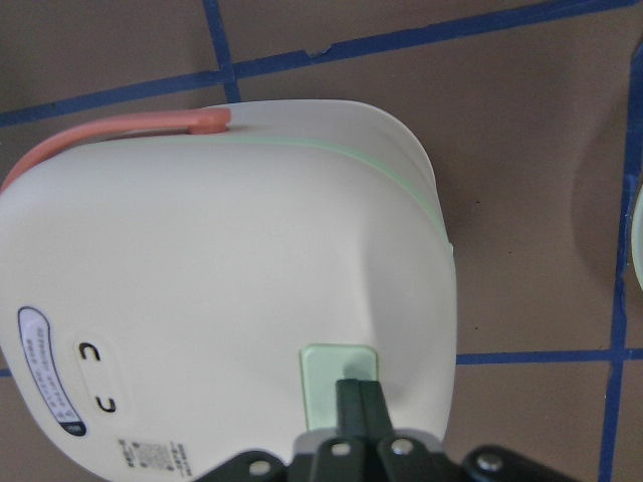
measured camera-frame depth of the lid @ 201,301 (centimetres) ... 15.3
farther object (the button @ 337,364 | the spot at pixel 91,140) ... spot at pixel 91,140
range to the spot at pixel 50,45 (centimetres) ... 31.6
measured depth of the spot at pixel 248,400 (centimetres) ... 16.6
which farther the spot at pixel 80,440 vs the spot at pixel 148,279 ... spot at pixel 80,440
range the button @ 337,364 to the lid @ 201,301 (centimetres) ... 4.9
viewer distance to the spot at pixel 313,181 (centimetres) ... 14.1
